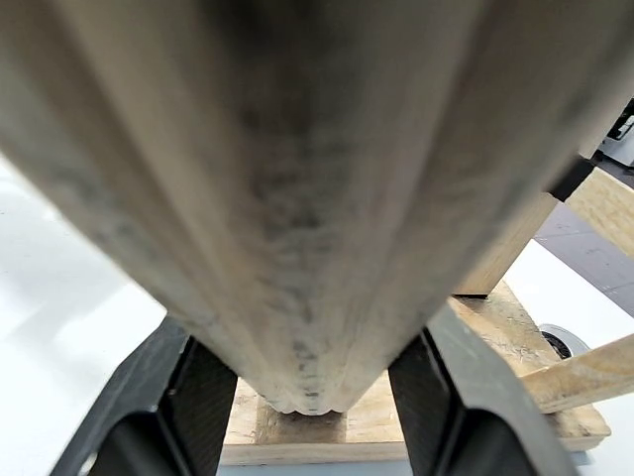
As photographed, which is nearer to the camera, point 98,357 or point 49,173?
point 49,173

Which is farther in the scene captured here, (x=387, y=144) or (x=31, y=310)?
(x=31, y=310)

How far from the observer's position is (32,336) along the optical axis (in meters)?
0.182

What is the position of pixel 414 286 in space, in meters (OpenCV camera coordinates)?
(0.017, 0.005, 0.052)

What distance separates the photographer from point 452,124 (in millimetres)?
34

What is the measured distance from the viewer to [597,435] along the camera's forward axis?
161 mm

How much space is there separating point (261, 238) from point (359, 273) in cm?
1.7

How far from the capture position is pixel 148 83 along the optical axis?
0.031 meters

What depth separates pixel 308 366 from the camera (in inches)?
2.65

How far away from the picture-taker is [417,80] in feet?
0.103

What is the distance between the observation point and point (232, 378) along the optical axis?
7.7cm

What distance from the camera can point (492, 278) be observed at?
22.1 cm

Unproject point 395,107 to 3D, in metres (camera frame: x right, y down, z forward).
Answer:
(0.009, -0.016, 0.033)

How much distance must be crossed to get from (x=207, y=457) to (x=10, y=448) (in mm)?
144

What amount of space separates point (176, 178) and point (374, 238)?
0.092 ft

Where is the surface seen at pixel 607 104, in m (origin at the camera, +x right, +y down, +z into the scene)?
(0.035, -0.018, 0.035)

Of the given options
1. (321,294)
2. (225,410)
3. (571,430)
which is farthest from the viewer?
(571,430)

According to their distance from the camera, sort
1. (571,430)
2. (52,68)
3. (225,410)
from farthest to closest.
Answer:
(571,430) > (225,410) > (52,68)

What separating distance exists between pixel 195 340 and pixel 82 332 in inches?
6.96

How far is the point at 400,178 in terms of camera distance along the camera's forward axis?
0.127 ft

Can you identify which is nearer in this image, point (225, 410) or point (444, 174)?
point (444, 174)

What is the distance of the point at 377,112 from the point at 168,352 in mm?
59

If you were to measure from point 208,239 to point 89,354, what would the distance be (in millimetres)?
189
